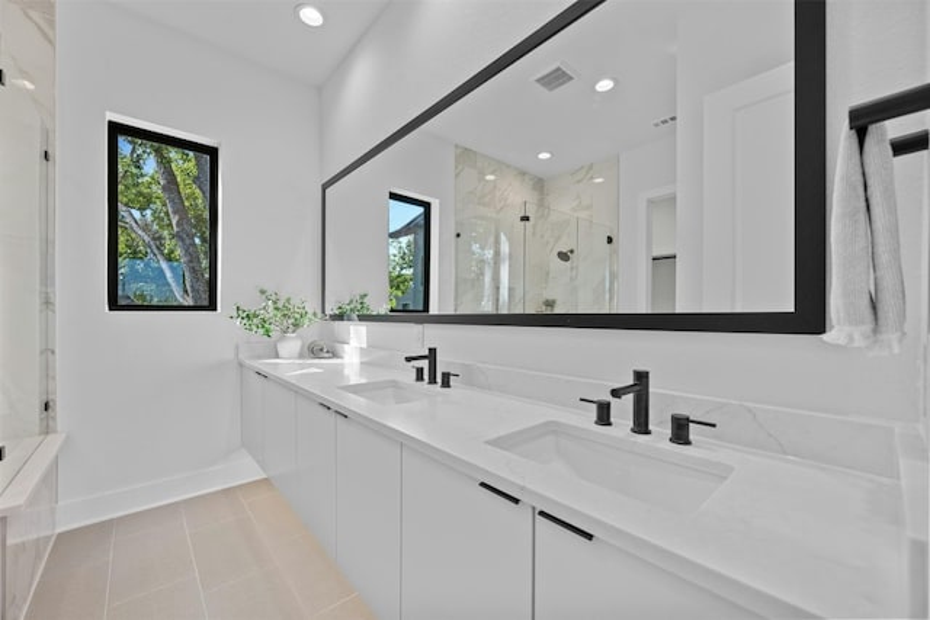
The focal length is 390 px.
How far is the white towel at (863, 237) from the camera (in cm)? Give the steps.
Endpoints: (878, 123), (864, 348)
Actual span ~ 29.4 cm
Span in the image = sqrt((878 - 864)**2 + (348 - 123)**2) = 225 px
Depth = focal length * actual span / span in the image = 390 * 29.4 / 225 = 51.0 cm
